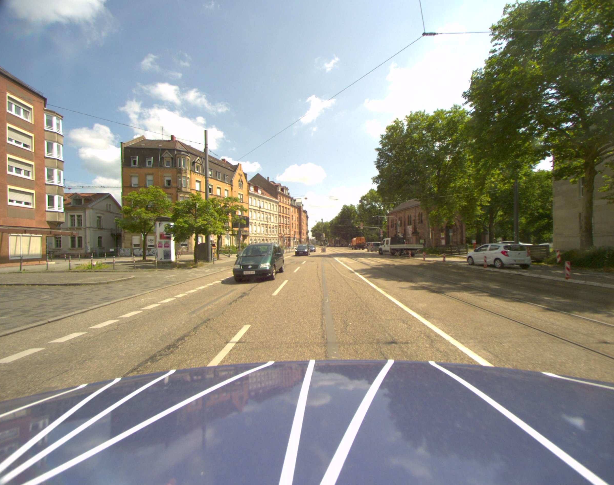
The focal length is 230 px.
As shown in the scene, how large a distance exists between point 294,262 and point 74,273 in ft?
51.5

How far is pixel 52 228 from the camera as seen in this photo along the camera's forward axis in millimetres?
24304

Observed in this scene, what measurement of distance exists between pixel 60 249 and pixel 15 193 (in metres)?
23.3

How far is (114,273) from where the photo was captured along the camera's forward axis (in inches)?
628

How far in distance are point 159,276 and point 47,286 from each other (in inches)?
179

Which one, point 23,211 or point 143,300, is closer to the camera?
point 143,300

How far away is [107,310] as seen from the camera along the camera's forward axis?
7061mm

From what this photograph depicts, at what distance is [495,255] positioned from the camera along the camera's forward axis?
13.4 meters

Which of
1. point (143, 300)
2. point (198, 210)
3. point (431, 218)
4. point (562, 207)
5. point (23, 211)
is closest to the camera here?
point (143, 300)

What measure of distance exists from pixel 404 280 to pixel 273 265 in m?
5.90

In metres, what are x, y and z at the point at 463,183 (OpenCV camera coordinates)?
(21.82, -8.20, 31.82)

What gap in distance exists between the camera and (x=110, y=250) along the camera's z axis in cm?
3962

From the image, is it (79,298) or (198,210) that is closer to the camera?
(79,298)

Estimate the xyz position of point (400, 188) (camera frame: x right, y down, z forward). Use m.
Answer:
(12.39, -7.15, 30.48)

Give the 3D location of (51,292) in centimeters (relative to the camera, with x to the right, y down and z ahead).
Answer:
(-1034, 204, 974)

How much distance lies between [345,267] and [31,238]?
95.9 ft

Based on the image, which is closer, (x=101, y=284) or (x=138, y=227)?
(x=101, y=284)

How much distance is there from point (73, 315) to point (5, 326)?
1137mm

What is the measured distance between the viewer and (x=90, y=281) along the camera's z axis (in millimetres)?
11911

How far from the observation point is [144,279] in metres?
12.8

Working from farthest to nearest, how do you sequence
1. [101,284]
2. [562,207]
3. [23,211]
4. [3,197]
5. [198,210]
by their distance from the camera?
[562,207] > [23,211] > [3,197] > [198,210] > [101,284]

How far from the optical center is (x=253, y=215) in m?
59.4

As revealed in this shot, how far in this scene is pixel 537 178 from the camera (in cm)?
4289
